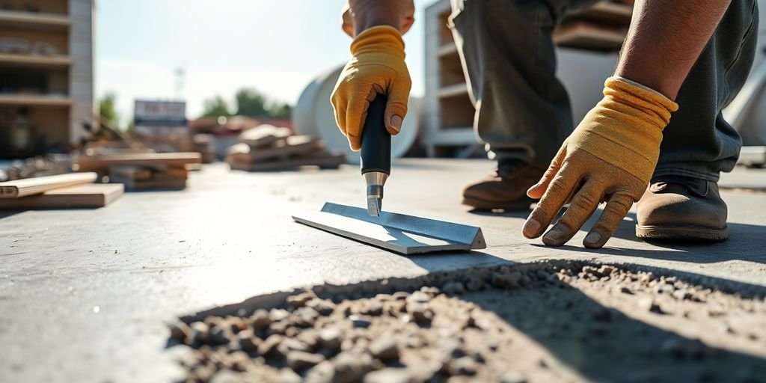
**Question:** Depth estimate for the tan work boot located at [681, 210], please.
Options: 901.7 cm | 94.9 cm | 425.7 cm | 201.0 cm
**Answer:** 94.9 cm

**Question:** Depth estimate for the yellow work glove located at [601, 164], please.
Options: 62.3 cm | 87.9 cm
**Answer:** 87.9 cm

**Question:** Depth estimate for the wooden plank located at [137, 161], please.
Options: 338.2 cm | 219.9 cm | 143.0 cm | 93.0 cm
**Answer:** 219.9 cm

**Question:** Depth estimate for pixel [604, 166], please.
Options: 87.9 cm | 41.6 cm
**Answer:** 87.9 cm

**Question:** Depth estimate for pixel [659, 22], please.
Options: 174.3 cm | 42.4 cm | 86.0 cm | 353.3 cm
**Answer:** 86.0 cm

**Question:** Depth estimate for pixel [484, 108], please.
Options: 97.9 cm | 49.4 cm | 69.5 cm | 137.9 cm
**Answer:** 137.9 cm

